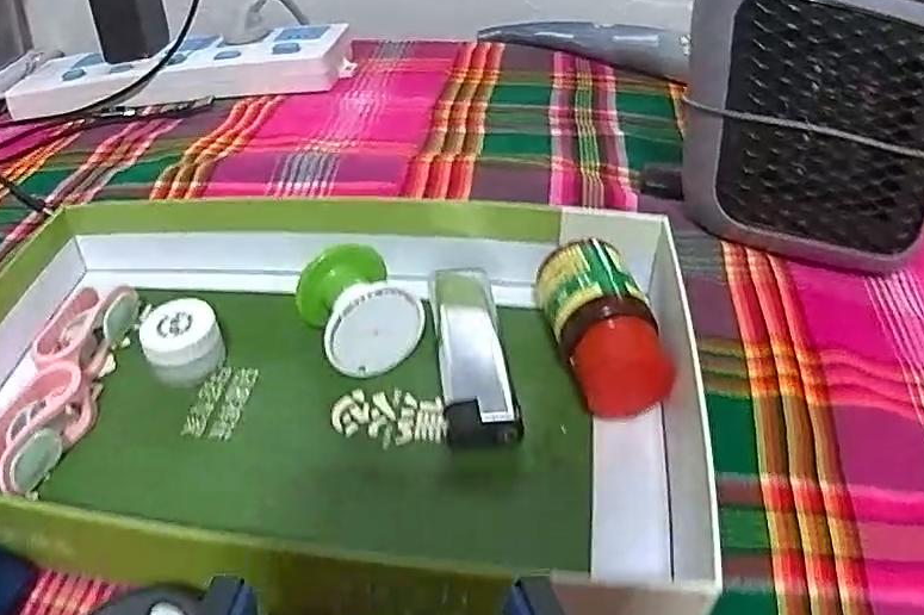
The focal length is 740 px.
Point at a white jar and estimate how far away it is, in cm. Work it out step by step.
Location: (183, 342)
Edge pixels: (145, 356), (220, 328)
Apparent size = sqrt((220 - 145)**2 + (356 - 328)**2) = 80 px
Actual size ~ 2.7 cm
Depth = focal length * actual size / apparent size = 740 * 2.7 / 80 = 25.0 cm
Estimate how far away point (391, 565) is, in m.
0.154
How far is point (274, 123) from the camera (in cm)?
39.9
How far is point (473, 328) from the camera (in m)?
0.237
